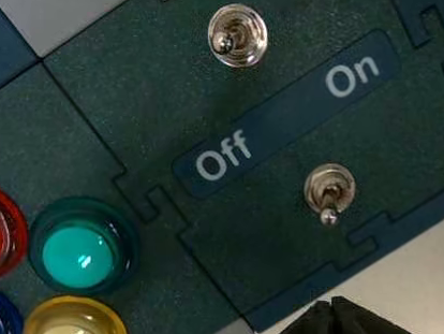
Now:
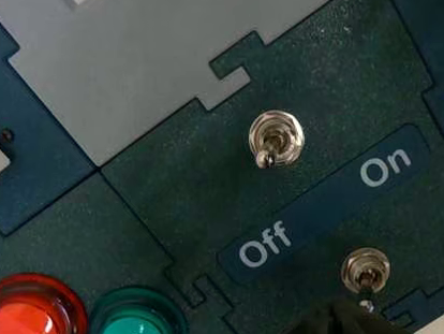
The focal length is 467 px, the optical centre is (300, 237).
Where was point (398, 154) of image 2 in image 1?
[366, 62]
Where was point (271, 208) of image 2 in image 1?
[231, 115]
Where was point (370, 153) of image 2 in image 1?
[337, 59]
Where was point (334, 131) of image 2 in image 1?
[299, 32]
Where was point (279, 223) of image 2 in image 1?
[239, 133]
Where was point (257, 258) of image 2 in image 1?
[216, 170]
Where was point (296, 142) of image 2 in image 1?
[259, 41]
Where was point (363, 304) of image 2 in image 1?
[326, 224]
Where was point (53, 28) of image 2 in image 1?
out of view
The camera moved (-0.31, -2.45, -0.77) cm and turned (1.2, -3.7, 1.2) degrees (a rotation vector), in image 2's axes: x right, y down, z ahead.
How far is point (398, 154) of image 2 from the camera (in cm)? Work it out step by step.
Match in image 1: (366, 62)
Lens distortion: small
Corrected for the turn = (366, 62) rotated by (-1.2, 3.7, -1.2) degrees = (393, 70)
Parallax in y = 70 - 154 = -84 px
Pixels from centre = 70 - 237 = -167 px
Depth = (focal length * move down - pixels from centre * move ahead) / parallax = (467 * (-2.45) - (-167) * (-0.77)) / (-84) = (-1144.15 - 128.59) / (-84) = -1272.74 / (-84) = 15.2 cm
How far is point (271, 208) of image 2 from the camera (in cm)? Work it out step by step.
Match in image 1: (231, 115)
Lens distortion: small
Corrected for the turn = (231, 115) rotated by (-1.2, 3.7, -1.2) degrees = (259, 127)
Parallax in y = 127 - 208 = -81 px
Pixels from centre = 127 - 237 = -110 px
Depth = (focal length * move down - pixels from centre * move ahead) / parallax = (467 * (-2.45) - (-110) * (-0.77)) / (-81) = (-1144.15 - 84.7) / (-81) = -1228.85 / (-81) = 15.2 cm
